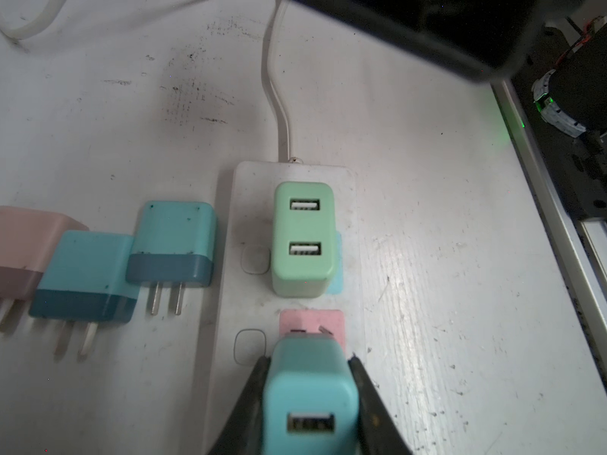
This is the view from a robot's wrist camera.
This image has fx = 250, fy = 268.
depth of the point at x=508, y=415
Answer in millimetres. roughly 156 mm
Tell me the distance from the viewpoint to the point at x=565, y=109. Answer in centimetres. roughly 20.7 cm
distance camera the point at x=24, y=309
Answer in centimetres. roughly 15.5 cm
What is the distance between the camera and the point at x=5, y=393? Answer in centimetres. roughly 14.2 cm
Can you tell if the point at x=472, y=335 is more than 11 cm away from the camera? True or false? true
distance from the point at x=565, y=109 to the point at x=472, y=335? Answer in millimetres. roughly 196 mm
